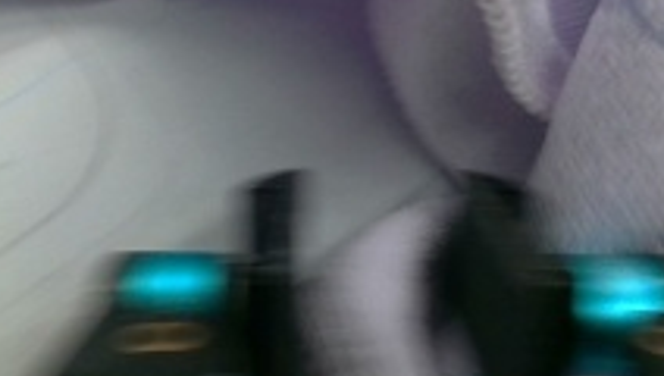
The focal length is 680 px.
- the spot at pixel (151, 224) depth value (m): 0.112
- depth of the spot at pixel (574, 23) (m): 0.100
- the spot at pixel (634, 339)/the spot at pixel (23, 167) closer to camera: spot at pixel (634, 339)
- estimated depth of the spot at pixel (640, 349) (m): 0.068
